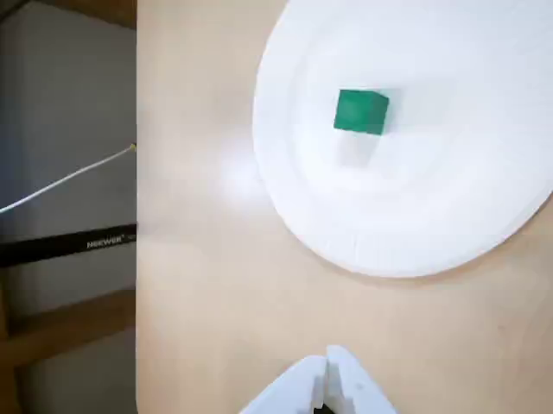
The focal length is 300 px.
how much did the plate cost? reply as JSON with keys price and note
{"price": null, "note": "can't tell from the photo"}

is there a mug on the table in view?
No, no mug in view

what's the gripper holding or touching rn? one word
Nothing

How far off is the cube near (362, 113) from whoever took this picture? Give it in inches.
Approx. 6.7 inches.

